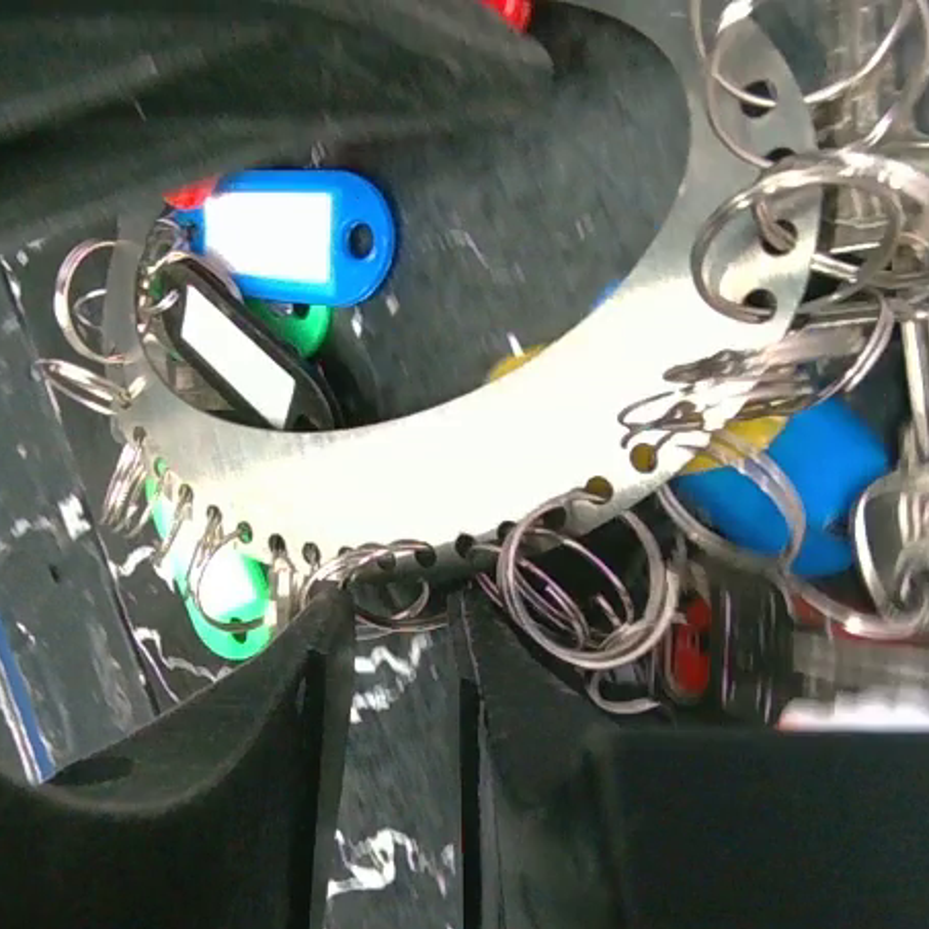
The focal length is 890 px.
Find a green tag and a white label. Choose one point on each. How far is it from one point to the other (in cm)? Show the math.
Green tag: pixel (298, 322), depth ≈ 15.8 cm
White label: pixel (269, 226), depth ≈ 15.2 cm
Offset across the image ≈ 1.6 cm
Depth offset = 15.8 - 15.2 = 0.6 cm
Straight-line distance = √(offset across the image² + depth offset²) = √(1.6² + 0.6²) = 1.7 cm
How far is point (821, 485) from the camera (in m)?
0.111
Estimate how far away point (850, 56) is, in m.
0.103
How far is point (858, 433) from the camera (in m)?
0.109
